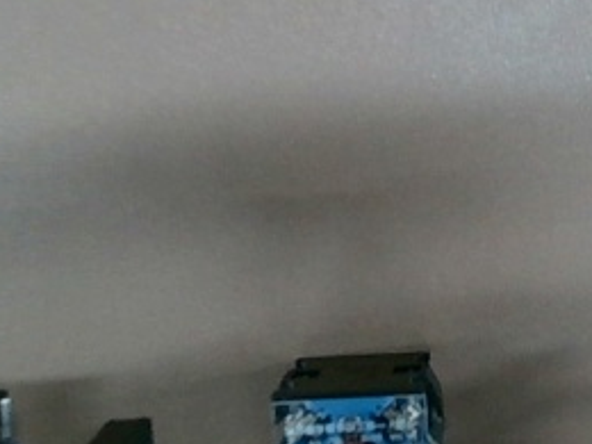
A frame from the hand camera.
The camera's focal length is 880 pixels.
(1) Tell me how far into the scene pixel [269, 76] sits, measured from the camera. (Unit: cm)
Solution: 21.2
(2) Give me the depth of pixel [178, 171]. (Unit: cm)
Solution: 22.0
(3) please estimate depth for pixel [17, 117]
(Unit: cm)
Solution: 22.5
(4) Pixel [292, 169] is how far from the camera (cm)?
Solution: 21.5
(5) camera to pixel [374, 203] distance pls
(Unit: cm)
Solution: 21.3
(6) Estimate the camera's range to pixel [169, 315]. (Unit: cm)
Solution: 22.6
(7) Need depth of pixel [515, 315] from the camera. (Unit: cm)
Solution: 21.1
